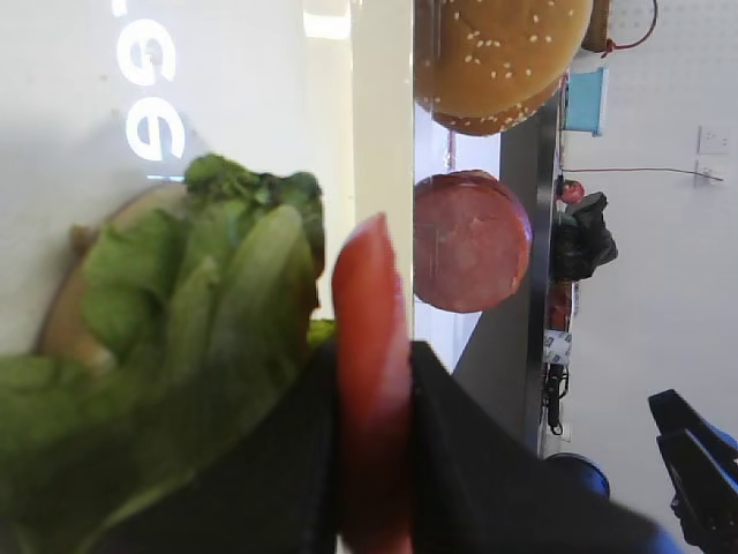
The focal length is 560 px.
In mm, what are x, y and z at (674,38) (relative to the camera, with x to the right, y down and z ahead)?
(879, -612, 1650)

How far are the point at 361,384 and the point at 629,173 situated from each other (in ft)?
6.145

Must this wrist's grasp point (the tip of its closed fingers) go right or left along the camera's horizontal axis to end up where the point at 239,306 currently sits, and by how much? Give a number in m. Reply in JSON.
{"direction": "left", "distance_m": 0.026}

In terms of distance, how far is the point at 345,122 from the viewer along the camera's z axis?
0.230 m

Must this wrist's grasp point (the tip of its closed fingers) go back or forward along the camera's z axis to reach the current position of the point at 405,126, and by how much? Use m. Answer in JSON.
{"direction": "forward", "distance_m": 0.114}

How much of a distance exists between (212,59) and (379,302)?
0.287ft

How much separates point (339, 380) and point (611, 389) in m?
2.066

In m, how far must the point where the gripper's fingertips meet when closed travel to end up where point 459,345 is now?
0.408

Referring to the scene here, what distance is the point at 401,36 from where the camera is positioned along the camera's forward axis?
226mm

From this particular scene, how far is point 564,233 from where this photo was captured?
163.7cm

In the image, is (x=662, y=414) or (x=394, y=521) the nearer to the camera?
(x=394, y=521)

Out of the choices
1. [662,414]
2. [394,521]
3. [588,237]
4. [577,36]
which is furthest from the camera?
[588,237]

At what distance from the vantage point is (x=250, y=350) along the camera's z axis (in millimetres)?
112

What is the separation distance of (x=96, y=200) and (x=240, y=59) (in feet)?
0.211

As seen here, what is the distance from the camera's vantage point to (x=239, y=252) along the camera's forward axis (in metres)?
0.102

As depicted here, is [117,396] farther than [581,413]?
No

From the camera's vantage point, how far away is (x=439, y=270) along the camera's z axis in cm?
26.8

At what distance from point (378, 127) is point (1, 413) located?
0.178 metres

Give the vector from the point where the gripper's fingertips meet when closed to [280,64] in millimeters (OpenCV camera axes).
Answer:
(-29, -87, 58)

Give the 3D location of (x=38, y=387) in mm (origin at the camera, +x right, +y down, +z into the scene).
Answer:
(-53, 22, 91)

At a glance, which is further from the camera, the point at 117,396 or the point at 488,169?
the point at 488,169

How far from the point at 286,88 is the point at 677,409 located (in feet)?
1.294

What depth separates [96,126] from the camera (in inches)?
4.45

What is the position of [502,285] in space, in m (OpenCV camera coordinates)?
(0.060, 0.016, 0.258)

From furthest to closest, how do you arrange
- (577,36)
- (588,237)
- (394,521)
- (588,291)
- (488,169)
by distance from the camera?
(588,291)
(588,237)
(488,169)
(577,36)
(394,521)

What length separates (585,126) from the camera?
149.1 cm

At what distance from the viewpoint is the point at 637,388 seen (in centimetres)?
190.8
